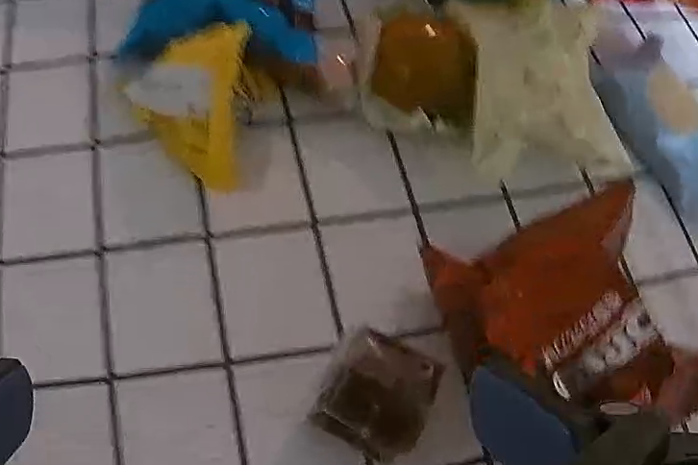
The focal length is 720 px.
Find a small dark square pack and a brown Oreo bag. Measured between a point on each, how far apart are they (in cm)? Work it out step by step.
Small dark square pack: pixel (377, 390), depth ≈ 19.5 cm
Brown Oreo bag: pixel (560, 312), depth ≈ 18.7 cm
Difference across the image ≈ 5.6 cm
Depth difference = 19.5 − 18.7 = 0.8 cm
Straight-line distance = √(difference across the image² + depth difference²) = √(5.6² + 0.8²) = 5.7 cm
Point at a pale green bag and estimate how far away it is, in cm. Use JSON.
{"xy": [534, 78], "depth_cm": 24.5}
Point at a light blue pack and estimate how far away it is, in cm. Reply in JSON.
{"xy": [679, 122], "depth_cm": 26.6}
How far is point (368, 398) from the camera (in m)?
0.195
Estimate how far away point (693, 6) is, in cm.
30.0
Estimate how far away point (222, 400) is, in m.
0.217
